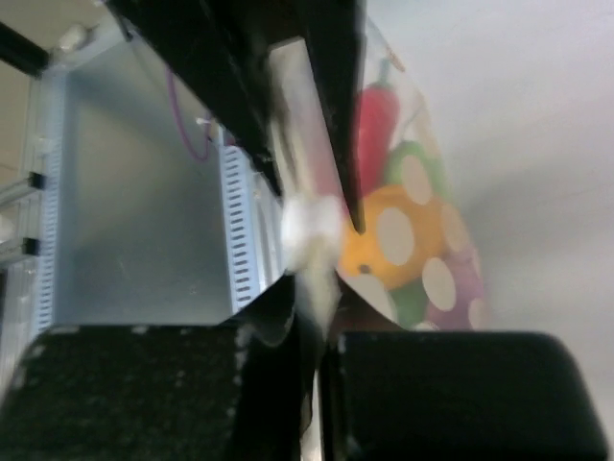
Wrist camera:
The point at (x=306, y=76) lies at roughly 0.121 meters from the camera.
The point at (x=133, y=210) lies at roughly 0.578 meters from the camera.
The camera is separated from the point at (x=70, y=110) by 0.719 meters.
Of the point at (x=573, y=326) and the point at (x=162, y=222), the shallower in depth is the point at (x=573, y=326).
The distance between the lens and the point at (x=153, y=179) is 0.576 meters.
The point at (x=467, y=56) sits 0.413 meters from the camera.
